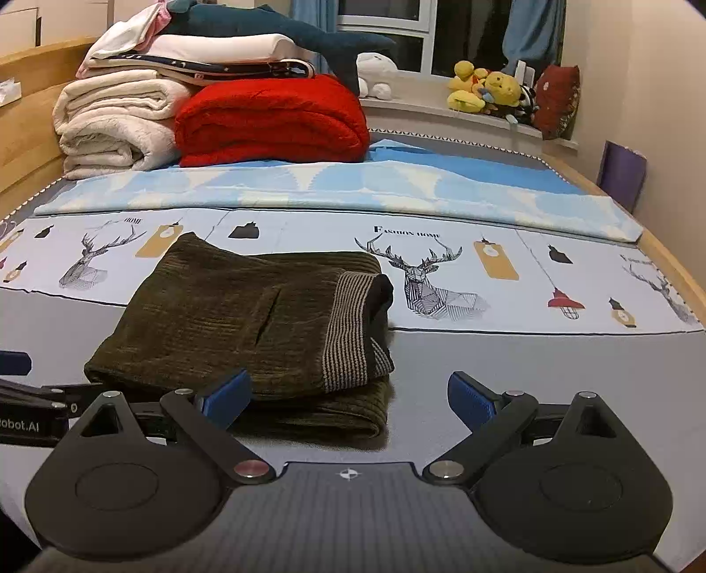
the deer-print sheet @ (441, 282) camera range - 484 mm
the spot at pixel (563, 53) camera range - 1060 mm
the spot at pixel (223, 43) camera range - 735 mm
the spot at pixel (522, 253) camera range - 570 mm
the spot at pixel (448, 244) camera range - 575 mm
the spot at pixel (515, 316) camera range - 428 mm
